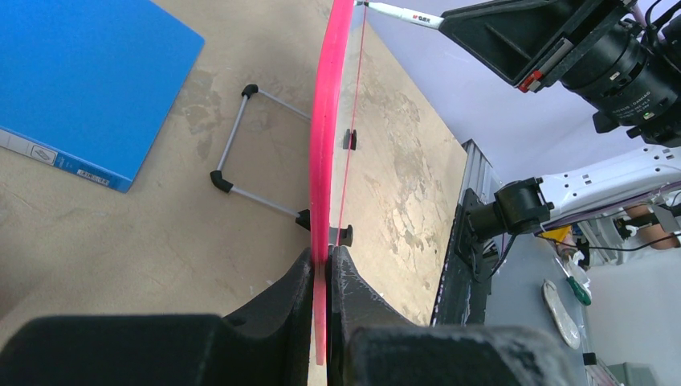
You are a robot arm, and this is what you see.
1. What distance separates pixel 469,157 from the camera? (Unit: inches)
33.1 inches from the camera.
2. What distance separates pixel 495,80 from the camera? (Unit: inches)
30.5 inches from the camera.
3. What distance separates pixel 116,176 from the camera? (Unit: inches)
10.4 inches from the camera.
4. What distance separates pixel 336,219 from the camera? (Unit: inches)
17.3 inches from the camera.
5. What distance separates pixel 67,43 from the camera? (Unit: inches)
10.9 inches from the camera.
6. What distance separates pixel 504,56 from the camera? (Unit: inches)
11.5 inches from the camera.
